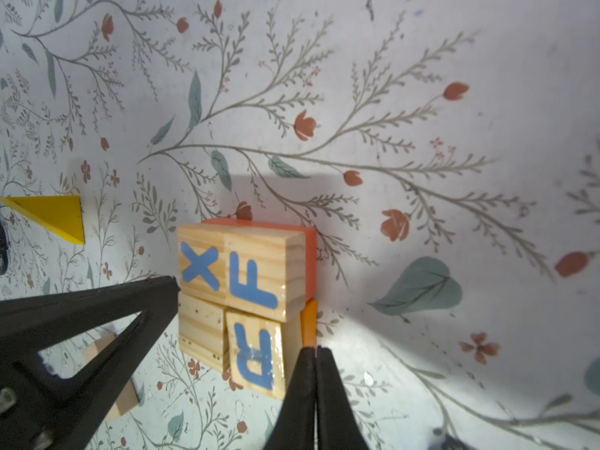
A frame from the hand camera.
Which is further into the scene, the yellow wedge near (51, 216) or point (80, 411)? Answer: The yellow wedge near (51, 216)
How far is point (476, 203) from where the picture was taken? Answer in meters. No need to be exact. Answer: 0.08 meters
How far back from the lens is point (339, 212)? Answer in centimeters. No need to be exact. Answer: 11 centimeters
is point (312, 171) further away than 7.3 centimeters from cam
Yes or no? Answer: Yes
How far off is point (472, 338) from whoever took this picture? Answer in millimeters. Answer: 87 millimeters
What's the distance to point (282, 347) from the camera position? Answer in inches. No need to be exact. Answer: 4 inches
